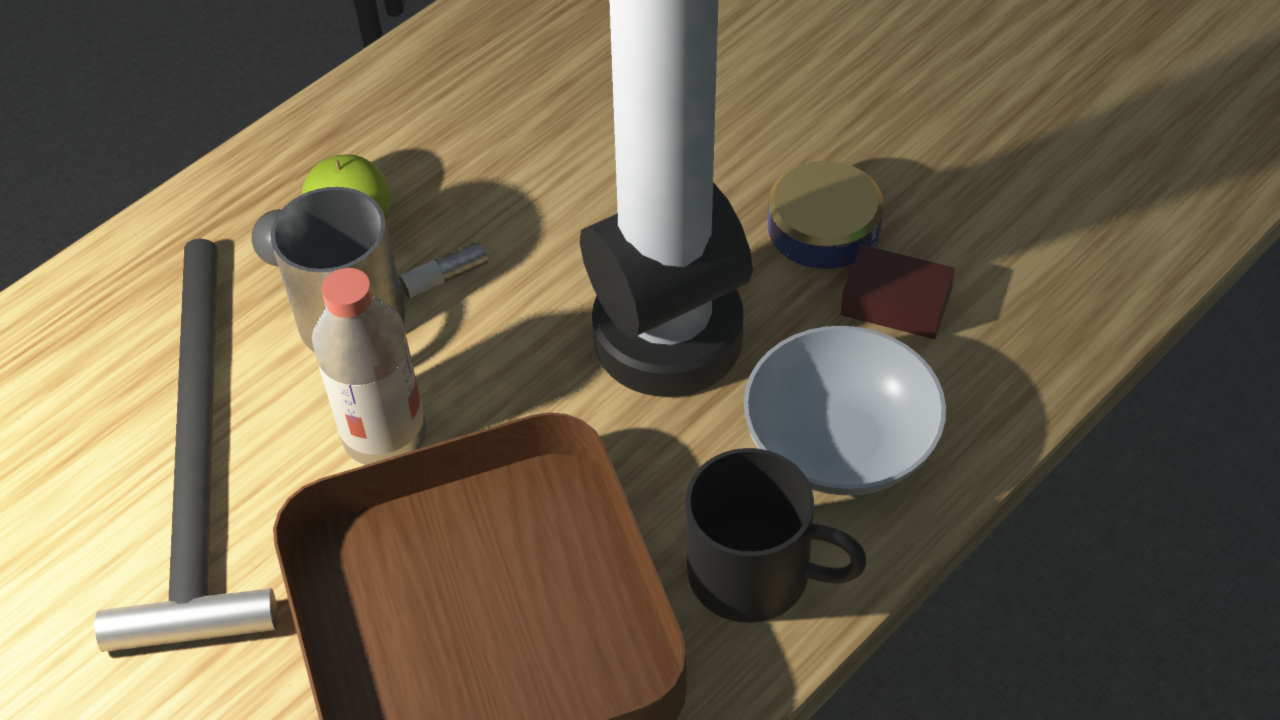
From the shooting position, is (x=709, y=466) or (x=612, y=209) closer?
(x=709, y=466)

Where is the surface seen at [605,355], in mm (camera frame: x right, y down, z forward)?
(-24, -3, 1221)

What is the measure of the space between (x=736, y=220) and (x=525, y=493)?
232 mm

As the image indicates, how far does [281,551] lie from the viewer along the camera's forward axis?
112.0 centimetres

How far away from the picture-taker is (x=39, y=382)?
4.113 ft

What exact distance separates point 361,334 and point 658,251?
0.20 metres

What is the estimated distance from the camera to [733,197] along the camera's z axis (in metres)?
1.34

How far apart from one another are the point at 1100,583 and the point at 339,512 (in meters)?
1.20

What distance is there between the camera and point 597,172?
136.0 centimetres

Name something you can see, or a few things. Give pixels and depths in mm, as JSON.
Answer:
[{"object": "block", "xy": [897, 291], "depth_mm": 1243}, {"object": "mug", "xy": [753, 520], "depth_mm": 1157}]

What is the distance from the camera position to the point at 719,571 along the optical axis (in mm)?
1074

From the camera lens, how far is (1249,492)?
2.16 meters

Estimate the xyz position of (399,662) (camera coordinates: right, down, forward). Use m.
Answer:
(-0.152, 0.191, 1.103)

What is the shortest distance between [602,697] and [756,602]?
0.370 feet

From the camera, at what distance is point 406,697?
1.09m

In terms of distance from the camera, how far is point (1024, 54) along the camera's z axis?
4.672 ft

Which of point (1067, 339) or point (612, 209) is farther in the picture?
point (612, 209)
